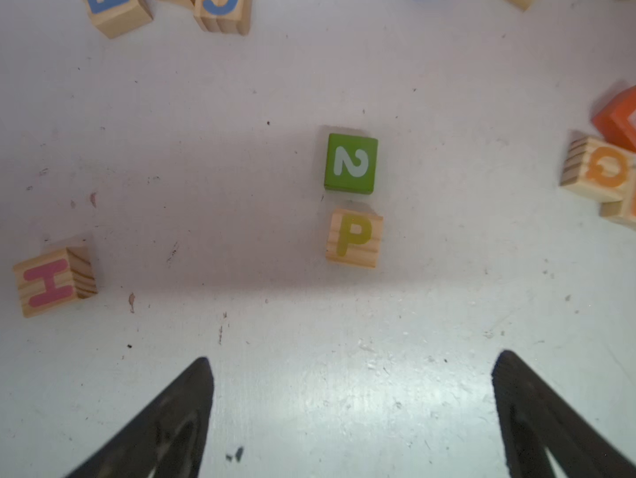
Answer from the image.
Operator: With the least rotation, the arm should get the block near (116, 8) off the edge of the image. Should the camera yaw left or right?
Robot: Right
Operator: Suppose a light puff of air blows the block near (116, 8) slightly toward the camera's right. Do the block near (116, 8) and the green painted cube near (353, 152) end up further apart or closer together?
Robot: Closer together
